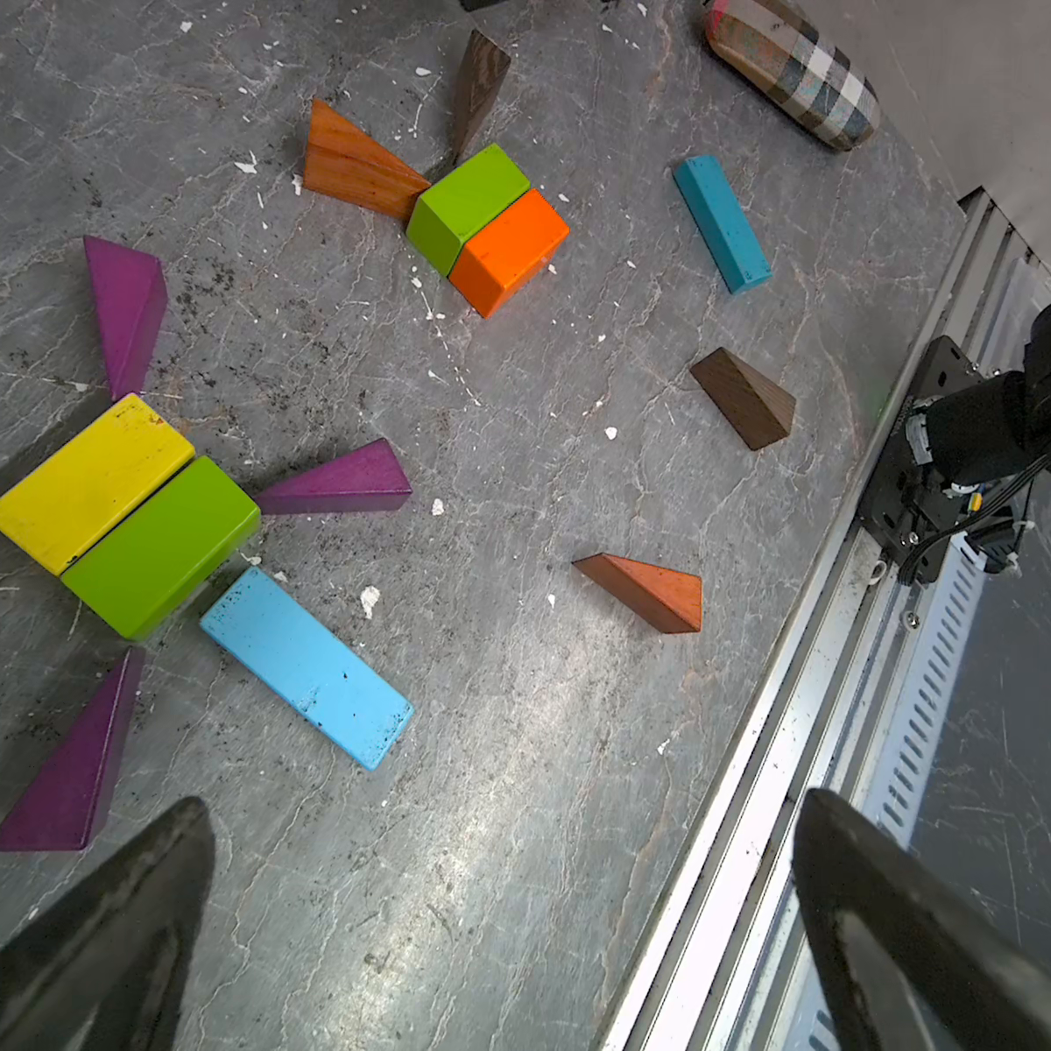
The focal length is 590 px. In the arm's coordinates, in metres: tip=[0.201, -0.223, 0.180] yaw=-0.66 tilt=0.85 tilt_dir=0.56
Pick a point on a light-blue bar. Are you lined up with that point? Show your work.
Light-blue bar: at (306, 664)
Where the gripper would land if it went straight down: (363, 761)
Gap right in the picture ≈ -0.025 m
Gap up in the picture ≈ 0.034 m
Picture right, in the arm's axes = (cos(yaw), sin(yaw)) = (cos(-0.66), sin(-0.66)) = (0.790, -0.613)
Picture up, in the arm's axes = (-sin(yaw), cos(yaw)) = (0.613, 0.790)
Move = gap right × picture right + gap up × picture up = -0.025 × (0.790, -0.613) + 0.034 × (0.613, 0.790) = (0.001, 0.042) m
Goal = tip + move = (0.201, -0.223) + (0.001, 0.042) = (0.202, -0.181) m
Length of the move = √(0.001² + 0.042²) = 0.042 m
Lined up (within 0.02 m)? 0.042 ≥ 0.02, so no
